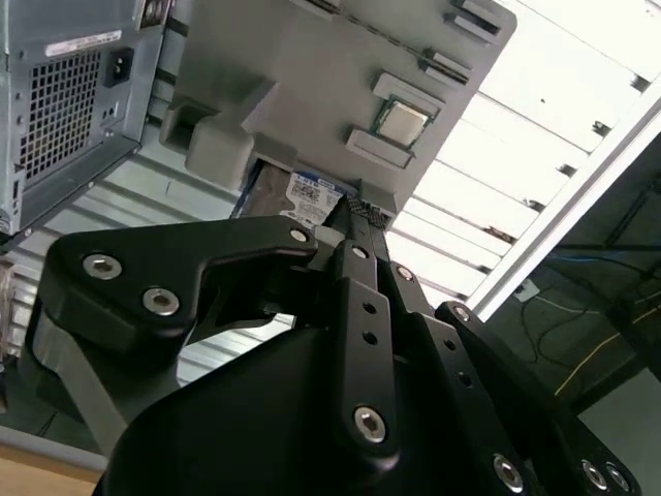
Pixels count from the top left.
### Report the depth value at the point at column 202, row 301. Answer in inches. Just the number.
3.7

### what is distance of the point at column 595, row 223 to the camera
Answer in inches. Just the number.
50.0

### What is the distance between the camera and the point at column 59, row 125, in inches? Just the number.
9.7

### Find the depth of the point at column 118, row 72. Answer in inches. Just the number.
11.4

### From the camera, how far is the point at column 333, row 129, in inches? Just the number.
13.3

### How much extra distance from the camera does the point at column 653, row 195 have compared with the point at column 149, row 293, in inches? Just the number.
44.7

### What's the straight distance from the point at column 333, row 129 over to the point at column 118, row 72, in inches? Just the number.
6.4

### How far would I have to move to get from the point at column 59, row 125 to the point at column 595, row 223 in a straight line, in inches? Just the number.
56.3

